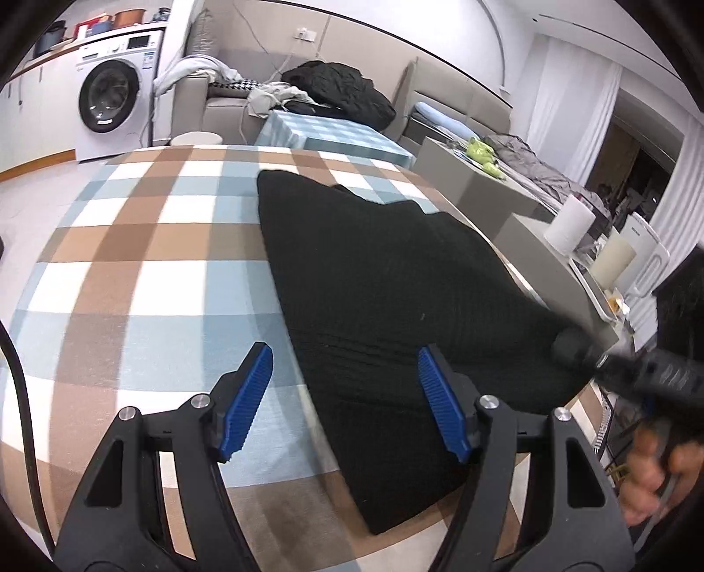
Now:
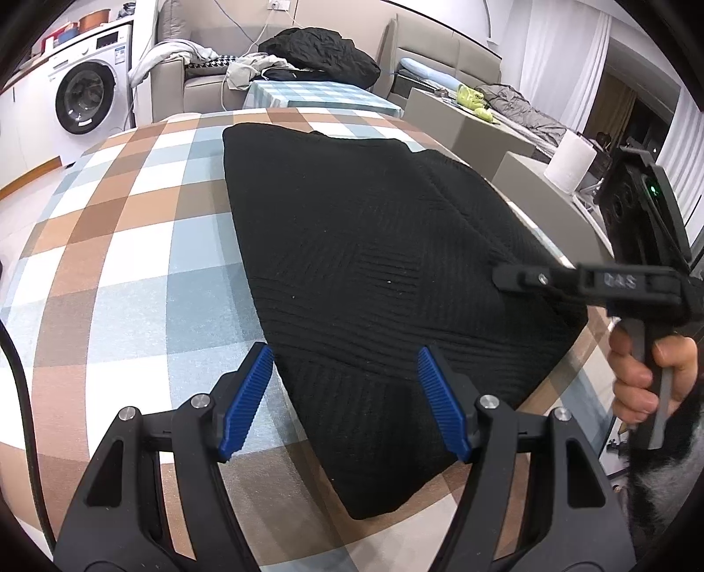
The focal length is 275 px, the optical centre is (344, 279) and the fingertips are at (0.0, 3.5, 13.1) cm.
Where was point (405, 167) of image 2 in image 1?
[419, 228]
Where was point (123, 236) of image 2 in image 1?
[154, 266]
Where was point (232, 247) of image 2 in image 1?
[264, 297]
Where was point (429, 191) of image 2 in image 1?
[439, 251]
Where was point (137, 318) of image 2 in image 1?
[173, 354]
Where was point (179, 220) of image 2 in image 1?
[210, 260]
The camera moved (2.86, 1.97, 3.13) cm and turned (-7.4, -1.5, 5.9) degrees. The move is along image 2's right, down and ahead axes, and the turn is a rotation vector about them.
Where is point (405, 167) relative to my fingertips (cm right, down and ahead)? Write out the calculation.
Match in image 1: (419, 228)
Lens distortion: too large to triangulate
Depth ≈ 30.8 cm
Right of the camera ≈ 7.4 cm
Down from the camera ≈ -13.6 cm
Offset = (right, down, depth) − fingertips = (7.4, -13.6, 30.8) − (0.0, 3.5, 13.1) = (7.4, -17.1, 17.7) cm
Is that point where the fingertips would close? no
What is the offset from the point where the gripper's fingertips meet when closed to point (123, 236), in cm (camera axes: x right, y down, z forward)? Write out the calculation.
Match in image 1: (154, 266)
Lens distortion: too large to triangulate
Depth ≈ 20.7 cm
Right of the camera ≈ -22.2 cm
Down from the camera ≈ -4.3 cm
Offset = (right, down, depth) − fingertips = (-22.2, -4.3, 20.7) − (0.0, 3.5, 13.1) = (-22.2, -7.8, 7.6) cm
Is that point where the fingertips would close? no
